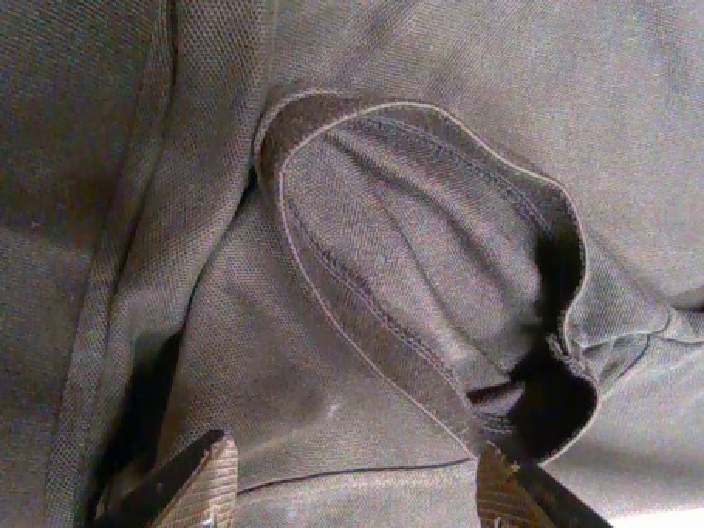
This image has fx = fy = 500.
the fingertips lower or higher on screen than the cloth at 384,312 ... lower
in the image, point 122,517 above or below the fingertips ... below
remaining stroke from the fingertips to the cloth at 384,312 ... 59 millimetres
